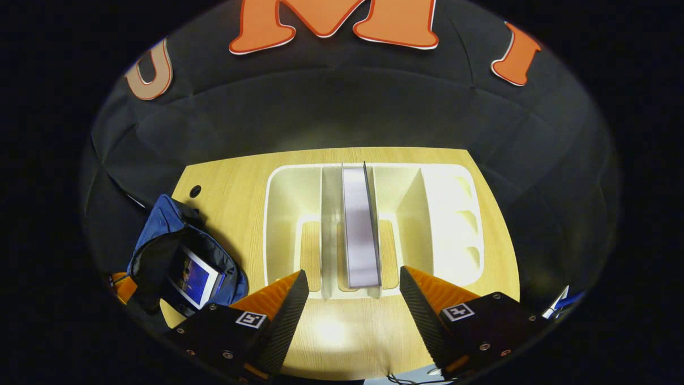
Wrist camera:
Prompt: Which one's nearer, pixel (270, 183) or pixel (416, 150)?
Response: Looks like pixel (270, 183).

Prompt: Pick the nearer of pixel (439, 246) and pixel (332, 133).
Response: I'd say pixel (439, 246).

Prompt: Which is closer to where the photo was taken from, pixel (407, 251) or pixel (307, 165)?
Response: Looks like pixel (307, 165).

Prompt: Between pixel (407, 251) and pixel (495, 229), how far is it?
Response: Best guess: 12.4in.

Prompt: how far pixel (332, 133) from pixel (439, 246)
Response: Straight line: 16.2in.

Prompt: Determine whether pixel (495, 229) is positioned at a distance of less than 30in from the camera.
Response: yes

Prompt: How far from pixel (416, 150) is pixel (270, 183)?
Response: Just about 18.9in.

